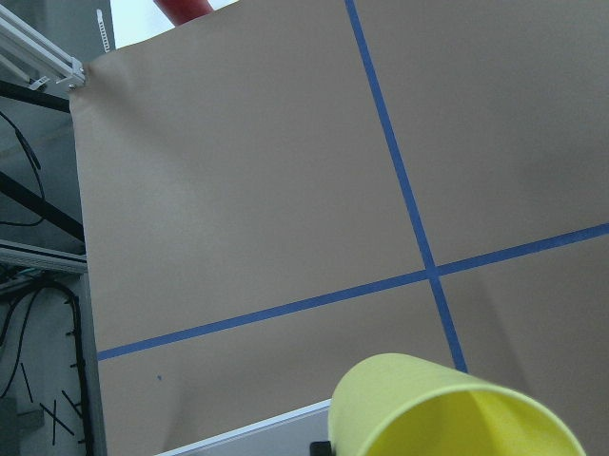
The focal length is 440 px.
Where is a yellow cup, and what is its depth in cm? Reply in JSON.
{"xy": [398, 404], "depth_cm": 14.8}
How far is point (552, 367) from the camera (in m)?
0.393
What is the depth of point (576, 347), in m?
0.391
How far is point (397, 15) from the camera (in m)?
0.504
